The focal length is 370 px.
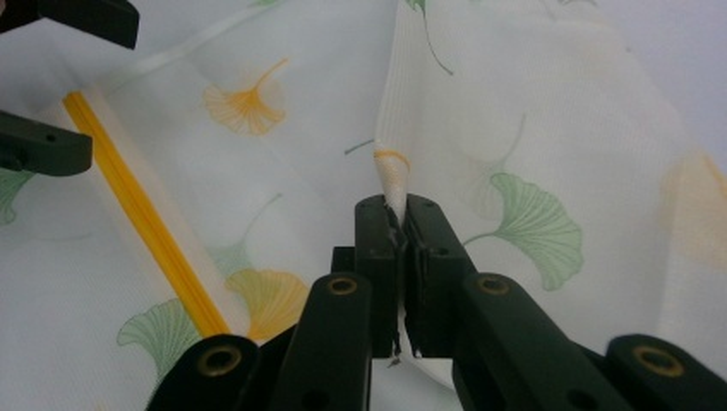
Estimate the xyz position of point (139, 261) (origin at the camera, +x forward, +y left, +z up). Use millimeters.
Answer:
(176, 106, -27)

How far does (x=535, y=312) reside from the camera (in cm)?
6.4

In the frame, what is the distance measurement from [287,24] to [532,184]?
0.611ft

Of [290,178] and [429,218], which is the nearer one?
[429,218]

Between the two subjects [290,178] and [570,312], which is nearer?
[570,312]

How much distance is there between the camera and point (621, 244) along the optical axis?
0.166 meters

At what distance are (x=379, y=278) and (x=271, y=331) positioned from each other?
96 mm

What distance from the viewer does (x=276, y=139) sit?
0.205m

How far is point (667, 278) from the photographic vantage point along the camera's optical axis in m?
0.158

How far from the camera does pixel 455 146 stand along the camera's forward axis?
7.71 inches

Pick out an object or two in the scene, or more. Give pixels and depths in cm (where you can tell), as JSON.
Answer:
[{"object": "cloth", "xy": [393, 175]}, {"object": "zipper", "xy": [136, 206], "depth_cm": 19.0}]

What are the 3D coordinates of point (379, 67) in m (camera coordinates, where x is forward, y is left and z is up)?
(0.226, -0.010, 0.084)

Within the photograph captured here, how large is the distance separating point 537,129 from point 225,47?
19.8 cm

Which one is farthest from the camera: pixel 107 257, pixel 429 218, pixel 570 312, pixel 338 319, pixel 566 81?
pixel 566 81

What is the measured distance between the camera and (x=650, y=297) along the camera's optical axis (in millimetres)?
155

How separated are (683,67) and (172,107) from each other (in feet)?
0.983

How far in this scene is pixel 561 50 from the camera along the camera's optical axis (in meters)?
0.225

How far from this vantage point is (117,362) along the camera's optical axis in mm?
155
